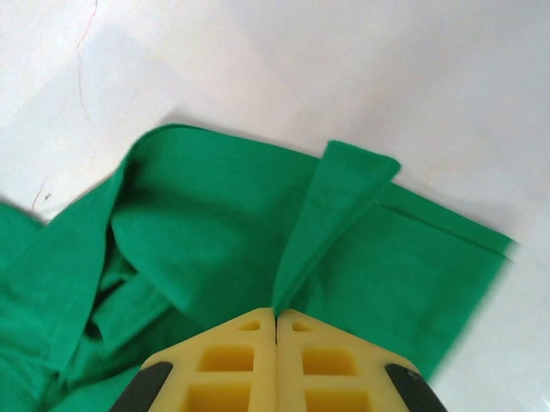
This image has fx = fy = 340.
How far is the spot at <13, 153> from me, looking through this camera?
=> about 27.5 cm
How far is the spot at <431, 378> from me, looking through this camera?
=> about 15.0 cm
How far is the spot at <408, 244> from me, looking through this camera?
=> about 15.5 cm
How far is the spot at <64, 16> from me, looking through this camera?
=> about 27.0 cm
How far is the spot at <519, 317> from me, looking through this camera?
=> about 14.3 cm
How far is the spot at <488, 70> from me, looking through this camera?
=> about 15.7 cm
